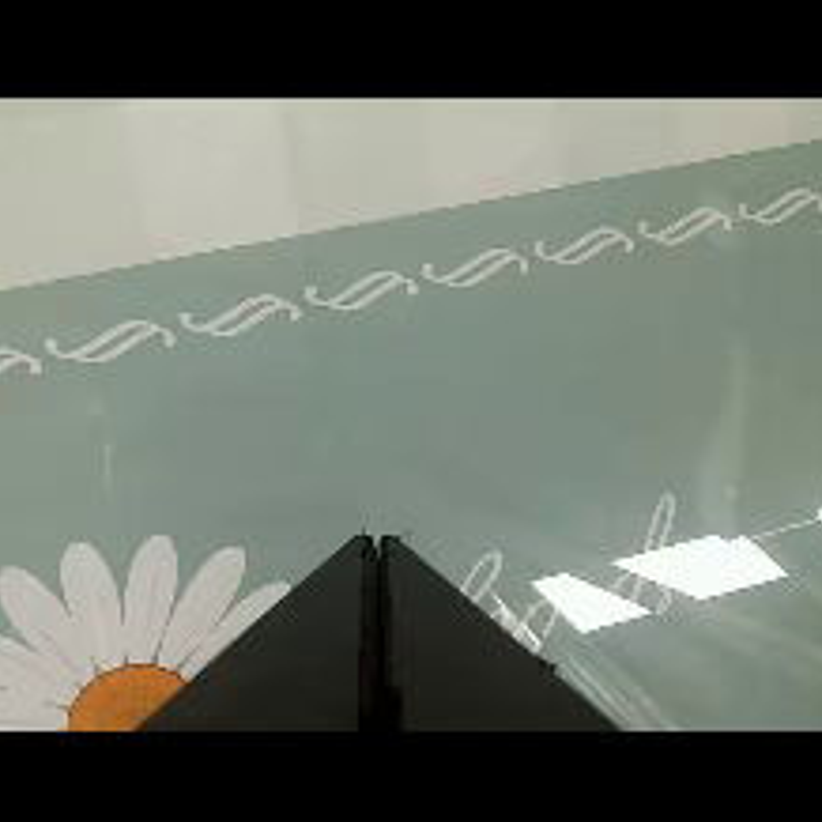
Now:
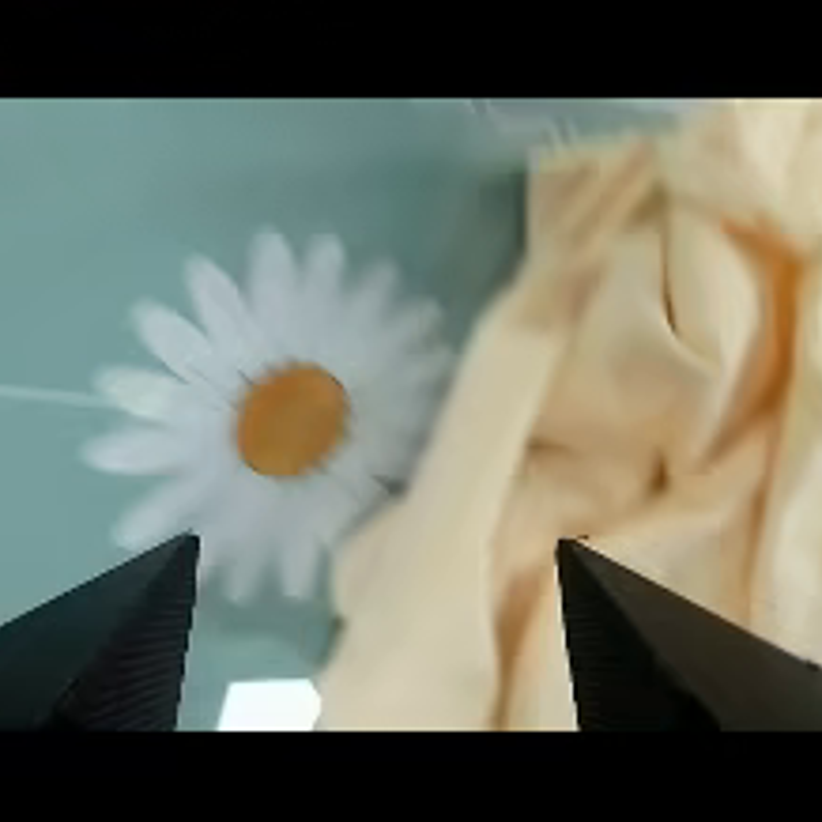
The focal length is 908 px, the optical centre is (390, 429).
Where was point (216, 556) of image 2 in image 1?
out of view
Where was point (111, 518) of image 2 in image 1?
out of view
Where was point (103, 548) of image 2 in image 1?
out of view
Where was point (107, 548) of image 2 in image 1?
out of view
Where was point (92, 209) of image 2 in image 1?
out of view
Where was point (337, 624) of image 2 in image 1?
out of view
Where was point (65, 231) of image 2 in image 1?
out of view
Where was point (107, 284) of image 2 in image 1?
out of view
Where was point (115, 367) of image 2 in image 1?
out of view
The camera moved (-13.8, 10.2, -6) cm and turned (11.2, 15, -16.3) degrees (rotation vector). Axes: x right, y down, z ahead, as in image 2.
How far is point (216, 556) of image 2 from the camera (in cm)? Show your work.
Match in image 1: out of view, so can't triangulate
Estimated depth ~ 27.4 cm
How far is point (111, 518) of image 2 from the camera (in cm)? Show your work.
Match in image 1: out of view, so can't triangulate
Estimated depth ~ 25.7 cm
